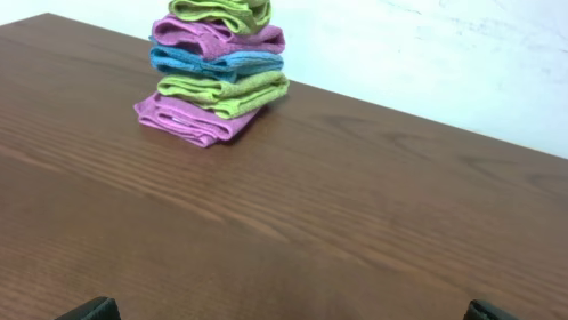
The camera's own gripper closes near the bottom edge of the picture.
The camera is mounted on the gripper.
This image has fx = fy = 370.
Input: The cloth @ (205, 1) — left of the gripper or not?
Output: yes
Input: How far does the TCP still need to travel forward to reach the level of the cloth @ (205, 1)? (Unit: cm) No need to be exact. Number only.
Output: 37
